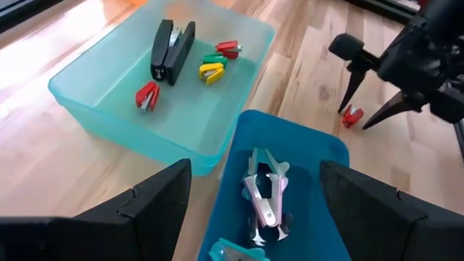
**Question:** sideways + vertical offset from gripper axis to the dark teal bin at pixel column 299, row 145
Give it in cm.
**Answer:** Right by 6.9 cm, down by 5.6 cm.

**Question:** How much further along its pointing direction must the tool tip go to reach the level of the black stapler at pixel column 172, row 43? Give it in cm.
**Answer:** 28.8 cm.

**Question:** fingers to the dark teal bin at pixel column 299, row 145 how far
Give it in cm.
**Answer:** 18.8 cm.

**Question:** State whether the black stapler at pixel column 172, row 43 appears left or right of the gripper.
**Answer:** Left.

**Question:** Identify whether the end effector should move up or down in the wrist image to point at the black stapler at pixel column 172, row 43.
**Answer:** Up.

